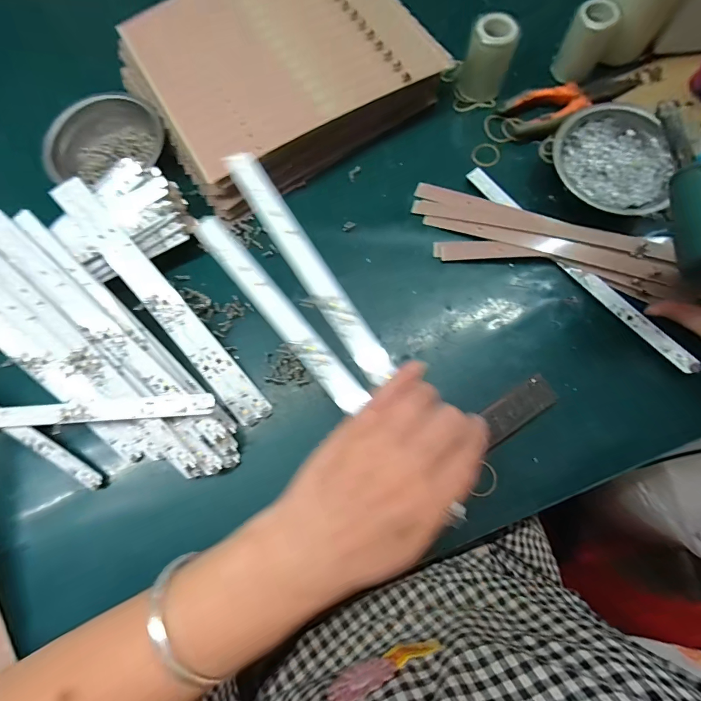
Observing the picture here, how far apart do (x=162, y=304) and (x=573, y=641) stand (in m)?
0.413

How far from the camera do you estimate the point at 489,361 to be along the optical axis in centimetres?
36.0

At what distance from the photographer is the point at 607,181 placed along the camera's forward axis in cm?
38.7

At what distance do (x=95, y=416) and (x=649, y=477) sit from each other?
66.5cm

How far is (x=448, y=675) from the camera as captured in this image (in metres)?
0.204

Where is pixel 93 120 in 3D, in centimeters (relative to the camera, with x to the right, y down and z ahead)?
(-28.7, -25.7, 41.3)

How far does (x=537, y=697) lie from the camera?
0.633 feet

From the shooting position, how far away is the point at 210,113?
1.192ft

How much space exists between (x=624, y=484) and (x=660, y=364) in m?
0.285

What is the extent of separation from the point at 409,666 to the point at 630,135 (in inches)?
20.09

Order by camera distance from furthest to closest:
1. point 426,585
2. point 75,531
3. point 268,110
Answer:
point 268,110, point 75,531, point 426,585

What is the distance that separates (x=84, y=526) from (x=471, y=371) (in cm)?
38.0

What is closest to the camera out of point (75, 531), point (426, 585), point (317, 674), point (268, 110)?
point (317, 674)

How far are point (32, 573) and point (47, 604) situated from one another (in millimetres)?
30

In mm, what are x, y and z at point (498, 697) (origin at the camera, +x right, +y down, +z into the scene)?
(77, 181, 193)

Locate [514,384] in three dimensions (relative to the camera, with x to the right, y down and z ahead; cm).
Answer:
(15.3, 3.1, 34.7)

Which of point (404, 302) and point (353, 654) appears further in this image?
point (404, 302)

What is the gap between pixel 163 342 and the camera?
0.356 m

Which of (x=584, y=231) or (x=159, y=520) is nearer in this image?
(x=159, y=520)

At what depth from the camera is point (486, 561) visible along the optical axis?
15.33 inches

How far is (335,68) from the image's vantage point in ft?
1.235

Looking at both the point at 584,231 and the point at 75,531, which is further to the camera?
the point at 584,231

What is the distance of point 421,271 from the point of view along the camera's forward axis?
0.385 meters
